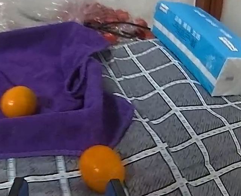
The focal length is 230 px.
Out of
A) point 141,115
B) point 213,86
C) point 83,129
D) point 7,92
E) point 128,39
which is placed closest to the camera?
point 83,129

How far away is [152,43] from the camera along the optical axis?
326 mm

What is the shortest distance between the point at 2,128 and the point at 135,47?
22.0 cm

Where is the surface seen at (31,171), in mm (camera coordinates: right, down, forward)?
(-70, 59, 167)

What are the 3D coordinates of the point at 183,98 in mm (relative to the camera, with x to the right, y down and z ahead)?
(67, 0, 240)

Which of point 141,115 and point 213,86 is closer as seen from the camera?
point 141,115

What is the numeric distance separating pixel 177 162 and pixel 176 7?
22.3 cm

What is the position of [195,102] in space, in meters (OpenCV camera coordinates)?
(0.081, 0.004, 0.241)

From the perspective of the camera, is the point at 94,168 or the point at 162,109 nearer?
the point at 94,168

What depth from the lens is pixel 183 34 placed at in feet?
0.934

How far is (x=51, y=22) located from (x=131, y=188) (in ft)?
0.943

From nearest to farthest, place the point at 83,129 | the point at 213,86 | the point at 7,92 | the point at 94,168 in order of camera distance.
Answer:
the point at 94,168
the point at 83,129
the point at 7,92
the point at 213,86

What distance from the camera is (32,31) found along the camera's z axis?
316mm

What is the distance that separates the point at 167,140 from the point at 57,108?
10.9cm

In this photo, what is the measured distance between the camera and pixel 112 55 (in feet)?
1.019

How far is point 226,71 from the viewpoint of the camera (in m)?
0.235

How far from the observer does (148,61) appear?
0.302 m

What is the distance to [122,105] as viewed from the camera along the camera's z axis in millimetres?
218

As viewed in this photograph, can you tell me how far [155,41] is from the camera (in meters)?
0.339

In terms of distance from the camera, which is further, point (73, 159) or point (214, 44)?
point (214, 44)

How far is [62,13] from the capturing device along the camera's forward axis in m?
0.342

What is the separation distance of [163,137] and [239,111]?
0.103 m

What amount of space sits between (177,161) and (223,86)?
0.388 ft
